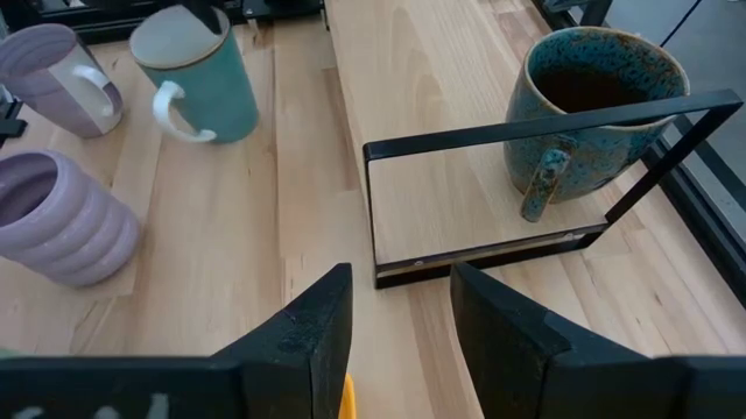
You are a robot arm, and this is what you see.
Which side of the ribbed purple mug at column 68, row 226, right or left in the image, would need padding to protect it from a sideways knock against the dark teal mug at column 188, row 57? right
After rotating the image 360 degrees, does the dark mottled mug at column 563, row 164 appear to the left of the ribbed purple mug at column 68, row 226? no
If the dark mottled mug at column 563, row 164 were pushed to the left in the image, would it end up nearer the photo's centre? yes
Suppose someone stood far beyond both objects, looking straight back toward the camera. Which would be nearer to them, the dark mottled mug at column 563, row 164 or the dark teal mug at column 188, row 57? the dark teal mug
